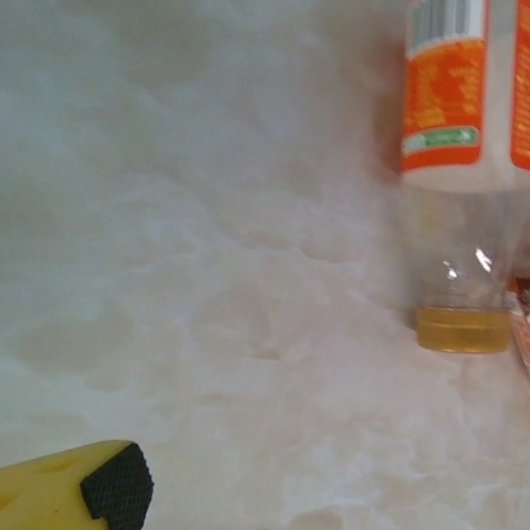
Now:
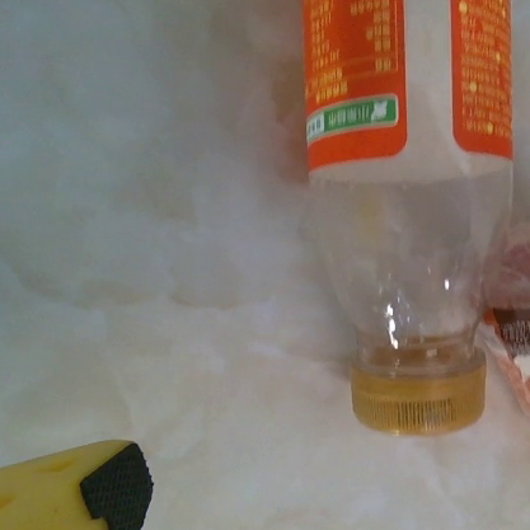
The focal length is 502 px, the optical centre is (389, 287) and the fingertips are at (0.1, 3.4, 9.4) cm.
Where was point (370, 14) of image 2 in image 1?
[463, 77]
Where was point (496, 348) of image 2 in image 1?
[514, 311]
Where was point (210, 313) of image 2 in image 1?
[324, 265]
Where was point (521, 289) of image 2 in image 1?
out of view
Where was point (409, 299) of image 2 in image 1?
[463, 265]
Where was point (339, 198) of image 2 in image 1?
[429, 190]
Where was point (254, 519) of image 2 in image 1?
[340, 416]
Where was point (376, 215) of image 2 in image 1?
[452, 203]
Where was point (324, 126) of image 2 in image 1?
[425, 142]
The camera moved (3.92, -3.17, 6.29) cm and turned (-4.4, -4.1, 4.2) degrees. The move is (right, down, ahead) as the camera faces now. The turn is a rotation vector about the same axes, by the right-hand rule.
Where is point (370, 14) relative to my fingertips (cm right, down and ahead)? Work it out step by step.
In image 1: (463, 77)
Lens distortion: small
Corrected for the turn = (463, 77) rotated by (4.4, 4.1, -4.2) degrees = (486, 21)
Parallax in x = 486 - 370 = 116 px
Pixels from centre = 486 - 389 = 97 px
Depth = (focal length · move right - pixels from centre · move ahead) / parallax = (502 · 3.92 - 97 · 6.29) / 116 = (1967.84 - 610.13) / 116 = 1357.71 / 116 = 11.7 cm
Right of the camera = (x - centre x) · depth / focal length = (370 - 389) · 11.7 / 502 = -0.4 cm
Down from the camera = (y - centre y) · depth / focal length = (14 - 287) · 11.7 / 502 = -6.4 cm
Offset = (right, down, depth) - fingertips = (-0.4, -6.4, 11.7) - (0.1, 3.4, 9.4) = (-0.5, -9.8, 2.3) cm
Between the fingers? no
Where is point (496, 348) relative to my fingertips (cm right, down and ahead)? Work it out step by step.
In image 1: (514, 311)
Lens distortion: small
Corrected for the turn = (514, 311) rotated by (4.4, 4.1, -4.2) degrees = (553, 262)
Parallax in y = 262 - 348 = -86 px
Pixels from centre = 262 - 287 = -25 px
Depth = (focal length · move down - pixels from centre · move ahead) / parallax = (502 · (-3.17) - (-25) · 6.29) / (-86) = (-1591.34 - (-157.25)) / (-86) = -1434.09 / (-86) = 16.7 cm
Right of the camera = (x - centre x) · depth / focal length = (496 - 389) · 16.7 / 502 = 3.6 cm
Down from the camera = (y - centre y) · depth / focal length = (348 - 287) · 16.7 / 502 = 2.0 cm
Offset = (right, down, depth) - fingertips = (3.6, 2.0, 16.7) - (0.1, 3.4, 9.4) = (3.5, -1.4, 7.3) cm
Between the fingers? no
